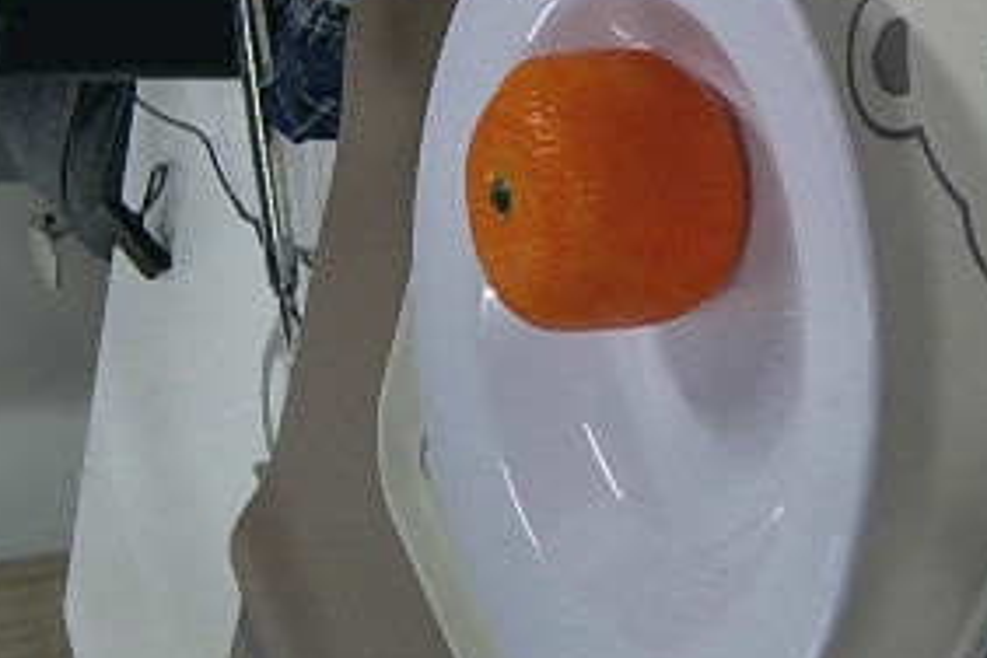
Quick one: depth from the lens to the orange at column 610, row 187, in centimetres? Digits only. 36.9
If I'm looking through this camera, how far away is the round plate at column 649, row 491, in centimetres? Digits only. 44.3
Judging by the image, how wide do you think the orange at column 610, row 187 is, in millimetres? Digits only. 68
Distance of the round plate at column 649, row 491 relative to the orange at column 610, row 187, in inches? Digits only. 4.5
